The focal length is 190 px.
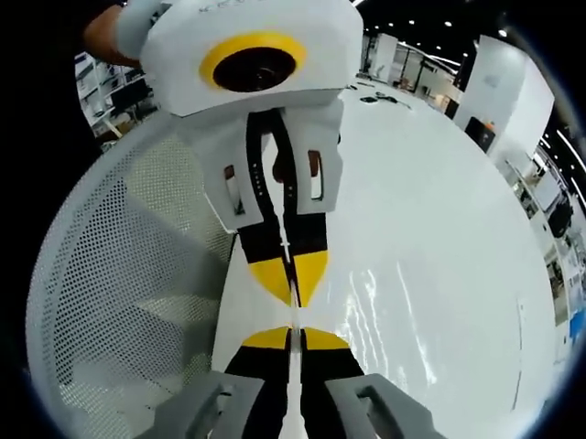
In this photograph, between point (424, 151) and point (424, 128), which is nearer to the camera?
point (424, 151)

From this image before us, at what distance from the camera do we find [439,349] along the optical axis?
0.508 feet

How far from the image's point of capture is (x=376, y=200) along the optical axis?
273 mm

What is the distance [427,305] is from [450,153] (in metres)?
0.584

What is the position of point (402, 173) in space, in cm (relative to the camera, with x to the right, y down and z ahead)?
(21.6, -12.3, 32.5)

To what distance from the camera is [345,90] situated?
66.4cm

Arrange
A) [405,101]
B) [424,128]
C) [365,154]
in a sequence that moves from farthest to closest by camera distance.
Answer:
[405,101], [424,128], [365,154]

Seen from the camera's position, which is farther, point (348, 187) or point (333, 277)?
point (348, 187)

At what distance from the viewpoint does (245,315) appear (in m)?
0.173

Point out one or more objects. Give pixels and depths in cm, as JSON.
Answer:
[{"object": "white table", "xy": [439, 183], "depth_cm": 33.2}, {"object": "bag", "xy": [385, 310], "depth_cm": 18.5}]

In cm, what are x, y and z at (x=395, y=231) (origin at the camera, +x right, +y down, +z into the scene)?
(14.2, -0.5, 24.4)

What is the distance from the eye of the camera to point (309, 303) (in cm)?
18.6

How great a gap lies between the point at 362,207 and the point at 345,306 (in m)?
0.144

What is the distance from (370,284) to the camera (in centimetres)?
20.0

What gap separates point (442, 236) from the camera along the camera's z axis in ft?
0.819

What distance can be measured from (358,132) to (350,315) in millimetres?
411

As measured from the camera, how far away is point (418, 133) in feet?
1.600
